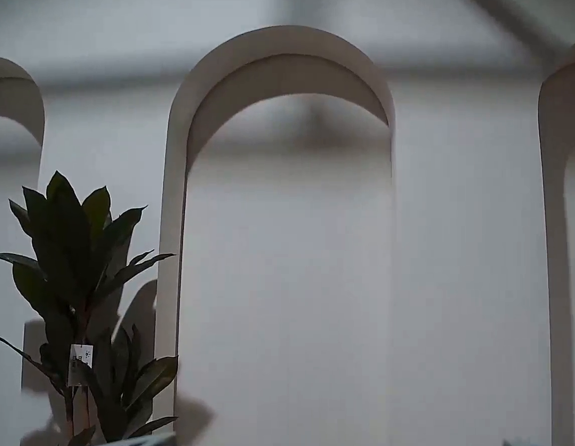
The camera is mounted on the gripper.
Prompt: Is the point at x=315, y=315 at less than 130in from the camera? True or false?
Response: true

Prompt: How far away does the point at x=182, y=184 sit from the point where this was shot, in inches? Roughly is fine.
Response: 75in

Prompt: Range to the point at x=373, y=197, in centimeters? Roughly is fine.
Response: 183cm

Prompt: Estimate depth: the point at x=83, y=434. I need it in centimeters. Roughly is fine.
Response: 133cm

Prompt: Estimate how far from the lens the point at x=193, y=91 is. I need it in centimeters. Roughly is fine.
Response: 193cm

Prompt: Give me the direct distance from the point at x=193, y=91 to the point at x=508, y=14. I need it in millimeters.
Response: 1196mm

